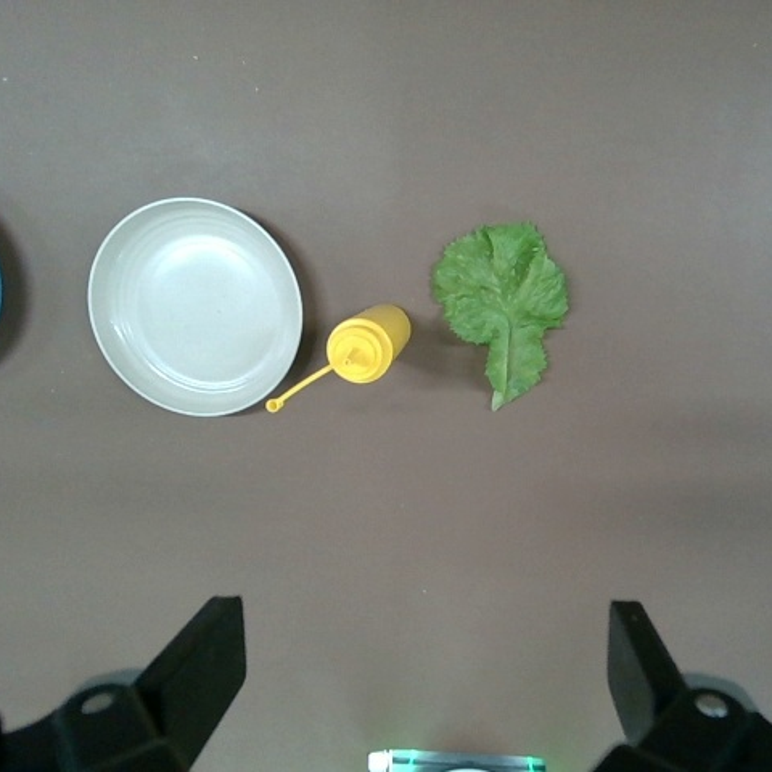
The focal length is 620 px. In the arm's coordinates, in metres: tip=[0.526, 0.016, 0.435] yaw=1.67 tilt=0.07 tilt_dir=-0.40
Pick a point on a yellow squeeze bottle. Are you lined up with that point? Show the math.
Yellow squeeze bottle: at (364, 344)
Where the gripper would land: (474, 369)
Offset right in the image: about -0.072 m
Offset up in the image: about 0.040 m
Image right, in the arm's axes = (cos(yaw), sin(yaw)) = (cos(1.67), sin(1.67)) = (-0.099, 0.995)
Image up, in the arm's axes = (-sin(yaw), cos(yaw)) = (-0.995, -0.099)
Move = offset right * image right + offset up * image up = -0.072 * (-0.099, 0.995) + 0.040 * (-0.995, -0.099) = (-0.033, -0.076) m
Target = tip + move = (0.526, 0.016) + (-0.033, -0.076) = (0.493, -0.060) m
Length of the move = sqrt((-0.033)^2 + (-0.076)^2) = 0.083 m
Lined up (within 0.02 m)? 0.083 >= 0.02, so no
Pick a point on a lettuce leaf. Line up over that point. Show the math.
Lettuce leaf: at (496, 282)
Where the gripper would land: (474, 369)
Offset right in the image: about 0.021 m
Offset up in the image: about 0.081 m
Image right, in the arm's axes = (cos(yaw), sin(yaw)) = (cos(1.67), sin(1.67)) = (-0.099, 0.995)
Image up, in the arm's axes = (-sin(yaw), cos(yaw)) = (-0.995, -0.099)
Move = offset right * image right + offset up * image up = 0.021 * (-0.099, 0.995) + 0.081 * (-0.995, -0.099) = (-0.083, 0.013) m
Target = tip + move = (0.526, 0.016) + (-0.083, 0.013) = (0.443, 0.029) m
Length of the move = sqrt((-0.083)^2 + 0.013^2) = 0.084 m
Lined up to begin with (within 0.02 m)? 0.084 >= 0.02, so no
